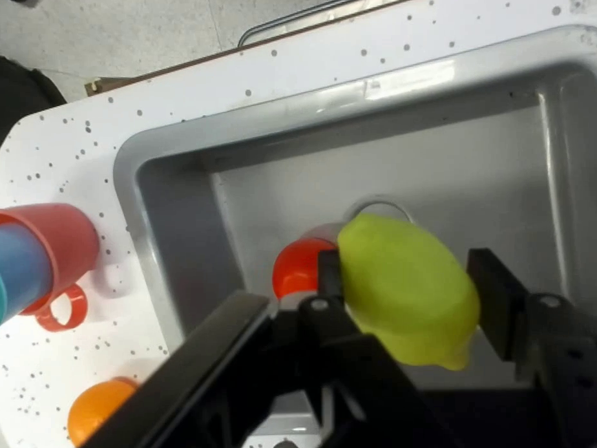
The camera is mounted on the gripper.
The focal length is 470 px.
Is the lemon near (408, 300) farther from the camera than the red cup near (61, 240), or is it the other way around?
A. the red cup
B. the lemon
A. the red cup
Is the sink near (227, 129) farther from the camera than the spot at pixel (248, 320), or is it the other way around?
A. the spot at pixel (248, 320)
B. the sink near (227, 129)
B. the sink near (227, 129)
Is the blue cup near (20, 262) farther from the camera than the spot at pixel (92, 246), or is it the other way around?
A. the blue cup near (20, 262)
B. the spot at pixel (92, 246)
B. the spot at pixel (92, 246)
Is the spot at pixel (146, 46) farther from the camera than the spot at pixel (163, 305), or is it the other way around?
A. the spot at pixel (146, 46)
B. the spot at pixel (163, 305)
A. the spot at pixel (146, 46)
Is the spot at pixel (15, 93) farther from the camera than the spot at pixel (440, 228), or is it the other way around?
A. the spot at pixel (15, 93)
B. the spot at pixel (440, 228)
A. the spot at pixel (15, 93)
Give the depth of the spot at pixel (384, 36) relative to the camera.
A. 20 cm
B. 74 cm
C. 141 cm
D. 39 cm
A. 20 cm
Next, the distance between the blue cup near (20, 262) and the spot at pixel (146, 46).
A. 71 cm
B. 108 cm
A. 71 cm
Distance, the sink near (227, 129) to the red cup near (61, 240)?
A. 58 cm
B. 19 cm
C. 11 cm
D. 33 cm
C. 11 cm
